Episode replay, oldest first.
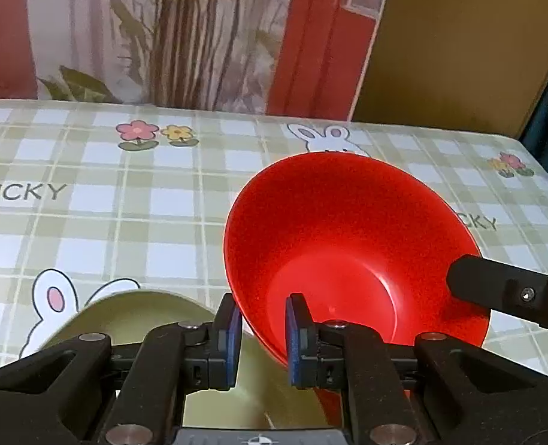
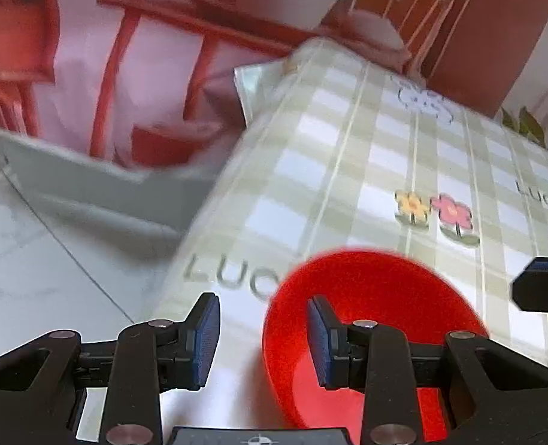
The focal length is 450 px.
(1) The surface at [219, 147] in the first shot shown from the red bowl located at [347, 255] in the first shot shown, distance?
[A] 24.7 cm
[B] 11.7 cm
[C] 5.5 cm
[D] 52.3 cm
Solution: A
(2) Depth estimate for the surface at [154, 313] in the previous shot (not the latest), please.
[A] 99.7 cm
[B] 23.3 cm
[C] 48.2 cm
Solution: B
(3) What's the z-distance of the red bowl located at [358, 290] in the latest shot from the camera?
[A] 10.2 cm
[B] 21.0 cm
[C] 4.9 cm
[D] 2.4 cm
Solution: B
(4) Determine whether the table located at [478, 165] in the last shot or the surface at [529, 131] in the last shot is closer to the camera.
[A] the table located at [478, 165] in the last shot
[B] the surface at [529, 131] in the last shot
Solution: A
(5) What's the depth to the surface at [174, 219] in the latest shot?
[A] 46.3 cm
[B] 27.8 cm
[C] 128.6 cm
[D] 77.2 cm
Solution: D
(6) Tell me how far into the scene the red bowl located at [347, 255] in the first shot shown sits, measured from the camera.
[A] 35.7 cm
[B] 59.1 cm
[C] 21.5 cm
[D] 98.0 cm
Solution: C
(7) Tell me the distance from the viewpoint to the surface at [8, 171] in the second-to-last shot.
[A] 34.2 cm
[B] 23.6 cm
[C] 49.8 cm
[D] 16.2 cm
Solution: A
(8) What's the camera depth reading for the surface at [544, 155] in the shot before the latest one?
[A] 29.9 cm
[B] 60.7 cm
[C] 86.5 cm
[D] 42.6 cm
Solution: B
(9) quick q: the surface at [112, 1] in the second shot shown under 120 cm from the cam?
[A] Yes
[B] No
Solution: A
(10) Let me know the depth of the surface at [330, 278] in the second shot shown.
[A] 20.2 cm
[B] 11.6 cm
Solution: A
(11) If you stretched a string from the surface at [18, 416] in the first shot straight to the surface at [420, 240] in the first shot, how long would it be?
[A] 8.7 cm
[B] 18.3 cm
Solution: B
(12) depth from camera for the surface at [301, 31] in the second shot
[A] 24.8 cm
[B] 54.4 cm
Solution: B
